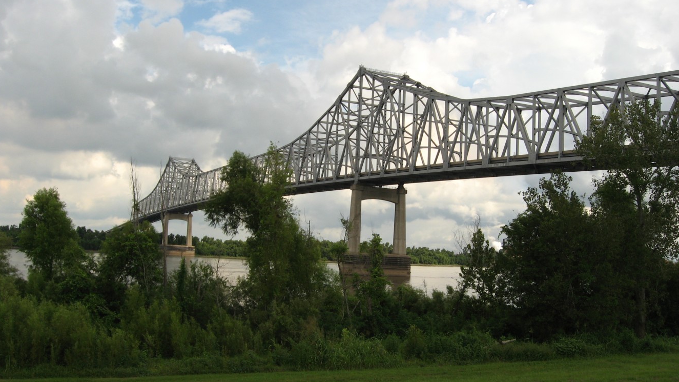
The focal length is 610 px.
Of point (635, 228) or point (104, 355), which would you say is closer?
point (104, 355)

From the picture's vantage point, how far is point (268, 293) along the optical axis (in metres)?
25.8

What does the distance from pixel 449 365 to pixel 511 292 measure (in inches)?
270

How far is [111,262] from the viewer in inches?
1103

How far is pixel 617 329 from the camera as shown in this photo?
830 inches

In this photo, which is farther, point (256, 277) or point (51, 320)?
point (256, 277)

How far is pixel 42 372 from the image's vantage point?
53.5ft

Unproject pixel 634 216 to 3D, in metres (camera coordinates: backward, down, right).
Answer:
(-21.06, 0.86, 10.10)

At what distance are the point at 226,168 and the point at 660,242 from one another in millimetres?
18454

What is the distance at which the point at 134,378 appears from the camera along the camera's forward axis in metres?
15.6

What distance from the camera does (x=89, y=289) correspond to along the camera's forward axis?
26599 millimetres

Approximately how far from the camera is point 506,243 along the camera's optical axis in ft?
76.4

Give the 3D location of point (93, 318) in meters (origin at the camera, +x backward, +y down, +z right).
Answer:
(-24.07, 5.01, -9.68)

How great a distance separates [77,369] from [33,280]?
17210 millimetres

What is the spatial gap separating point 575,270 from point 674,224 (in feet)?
12.1

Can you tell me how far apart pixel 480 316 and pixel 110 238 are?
1736cm

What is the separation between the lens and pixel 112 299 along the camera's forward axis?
1063 inches

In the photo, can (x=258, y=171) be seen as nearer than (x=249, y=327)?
No

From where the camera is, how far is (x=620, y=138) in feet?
69.7

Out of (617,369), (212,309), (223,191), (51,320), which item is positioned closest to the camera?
(617,369)

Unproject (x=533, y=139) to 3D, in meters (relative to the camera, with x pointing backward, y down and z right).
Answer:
(-45.94, -3.87, 14.49)

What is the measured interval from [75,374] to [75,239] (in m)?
25.1

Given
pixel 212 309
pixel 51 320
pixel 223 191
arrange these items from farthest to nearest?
pixel 223 191, pixel 212 309, pixel 51 320
